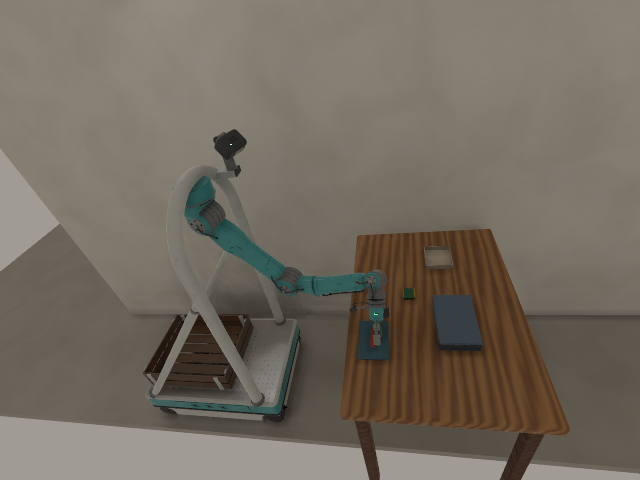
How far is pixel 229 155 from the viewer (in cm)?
133.3

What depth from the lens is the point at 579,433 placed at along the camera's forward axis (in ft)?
5.42

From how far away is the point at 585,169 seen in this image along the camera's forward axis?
1.56 meters

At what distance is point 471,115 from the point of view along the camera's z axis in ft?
4.88

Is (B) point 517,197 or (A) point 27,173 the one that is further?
(A) point 27,173

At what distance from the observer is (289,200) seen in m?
1.91

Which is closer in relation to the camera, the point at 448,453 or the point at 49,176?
the point at 448,453

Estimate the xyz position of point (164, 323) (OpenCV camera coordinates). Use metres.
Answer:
(-1.253, 0.673, 2.728)

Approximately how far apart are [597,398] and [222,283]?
2.31 meters

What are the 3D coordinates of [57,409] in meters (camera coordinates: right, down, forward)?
(-1.765, 1.139, 2.277)

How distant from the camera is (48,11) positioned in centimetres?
147.1

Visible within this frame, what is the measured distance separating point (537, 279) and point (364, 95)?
149.2cm

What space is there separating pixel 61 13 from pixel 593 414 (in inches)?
122.93

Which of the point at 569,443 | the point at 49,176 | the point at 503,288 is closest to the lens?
the point at 503,288

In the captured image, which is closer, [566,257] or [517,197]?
[517,197]

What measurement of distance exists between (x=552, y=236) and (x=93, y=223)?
109.92 inches

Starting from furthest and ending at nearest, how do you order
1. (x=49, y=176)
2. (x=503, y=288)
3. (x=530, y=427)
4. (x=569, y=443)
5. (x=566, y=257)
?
(x=49, y=176) > (x=566, y=257) > (x=569, y=443) > (x=503, y=288) > (x=530, y=427)

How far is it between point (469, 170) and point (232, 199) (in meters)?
1.16

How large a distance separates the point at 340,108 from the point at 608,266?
67.61 inches

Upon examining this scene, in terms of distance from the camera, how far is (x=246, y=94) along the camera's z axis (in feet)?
5.16

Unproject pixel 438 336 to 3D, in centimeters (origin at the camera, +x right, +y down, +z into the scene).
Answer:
(44.6, 36.3, 127.4)

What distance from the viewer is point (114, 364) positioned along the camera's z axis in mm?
2491

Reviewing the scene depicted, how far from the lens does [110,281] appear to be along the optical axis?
2636 millimetres
